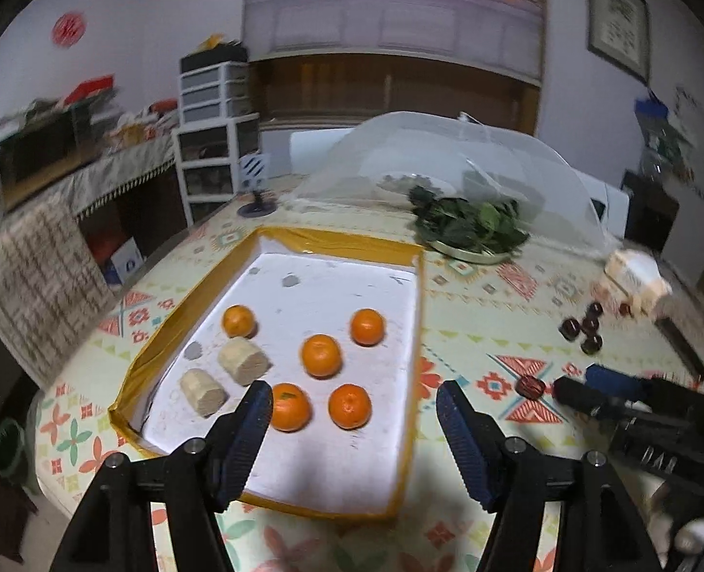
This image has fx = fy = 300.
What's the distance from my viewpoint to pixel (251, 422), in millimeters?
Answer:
around 89 millimeters
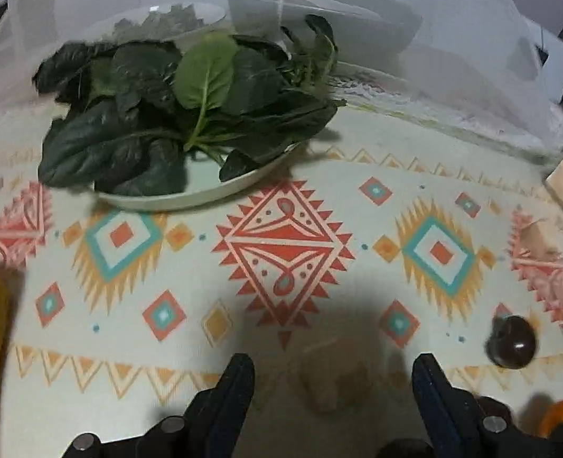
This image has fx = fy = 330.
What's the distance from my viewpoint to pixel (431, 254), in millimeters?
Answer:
around 174 millimeters
